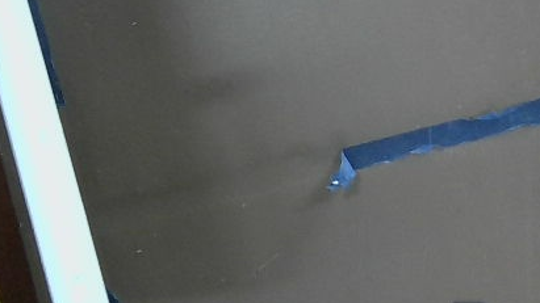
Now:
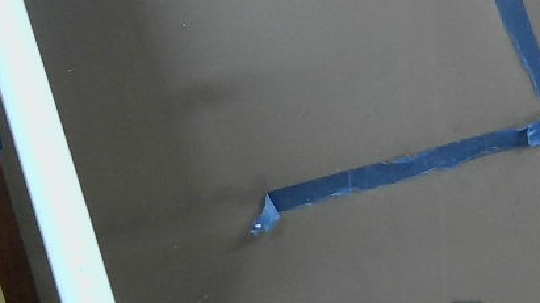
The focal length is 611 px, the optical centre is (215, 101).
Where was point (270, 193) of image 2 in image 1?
[344, 150]
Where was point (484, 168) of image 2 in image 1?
out of view
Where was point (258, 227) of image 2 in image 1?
[333, 185]
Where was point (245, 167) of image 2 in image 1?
[318, 123]
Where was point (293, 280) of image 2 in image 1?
[368, 239]
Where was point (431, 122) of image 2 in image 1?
[519, 77]
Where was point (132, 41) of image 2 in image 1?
out of view
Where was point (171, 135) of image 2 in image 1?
[240, 90]
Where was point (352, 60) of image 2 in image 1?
[435, 12]
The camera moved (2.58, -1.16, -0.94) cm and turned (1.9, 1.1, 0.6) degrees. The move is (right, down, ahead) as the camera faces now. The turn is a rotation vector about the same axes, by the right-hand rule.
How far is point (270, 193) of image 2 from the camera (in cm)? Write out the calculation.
Match in image 1: (344, 150)
Lens distortion: small
With the camera's turn undone = (344, 150) rotated by (-1.9, -1.1, -0.6) degrees = (333, 169)
Shift in x = 333 - 270 = 63 px
Pixels from centre = 333 - 215 = 118 px
Depth = (focal length * move right - pixels from centre * move ahead) / shift = (611 * 2.58 - 118 * (-0.94)) / 63 = (1576.38 - (-110.92)) / 63 = 1687.3 / 63 = 26.8 cm
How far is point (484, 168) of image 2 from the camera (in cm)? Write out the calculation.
Match in image 1: out of view, so can't triangulate
Depth ~ 24.7 cm
